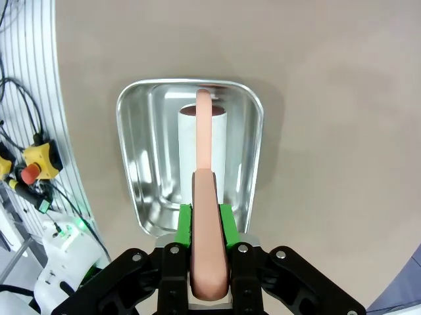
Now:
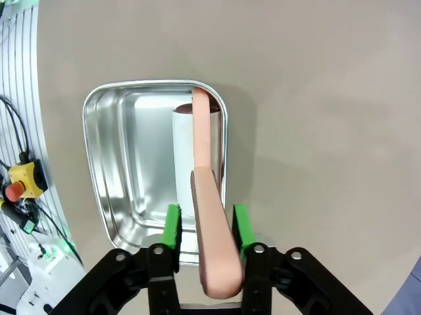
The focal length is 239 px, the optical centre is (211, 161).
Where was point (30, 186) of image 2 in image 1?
[46, 167]
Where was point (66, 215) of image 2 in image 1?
[89, 198]
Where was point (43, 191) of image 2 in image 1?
[59, 171]
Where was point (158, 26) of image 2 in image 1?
[189, 17]
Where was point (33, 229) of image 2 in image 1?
[48, 208]
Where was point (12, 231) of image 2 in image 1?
[24, 210]
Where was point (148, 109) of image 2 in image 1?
[178, 99]
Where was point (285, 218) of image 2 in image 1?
[302, 202]
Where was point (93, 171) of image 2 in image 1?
[126, 158]
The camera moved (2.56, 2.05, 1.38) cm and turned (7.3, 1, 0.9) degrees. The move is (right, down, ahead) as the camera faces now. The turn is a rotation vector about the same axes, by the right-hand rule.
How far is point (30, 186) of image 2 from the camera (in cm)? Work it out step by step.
In image 1: (46, 167)
Lens distortion: too large to triangulate
Estimated depth ≈ 42.5 cm
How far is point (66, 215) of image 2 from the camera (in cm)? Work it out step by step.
In image 1: (89, 198)
Lens distortion: too large to triangulate
Estimated depth ≈ 31.5 cm
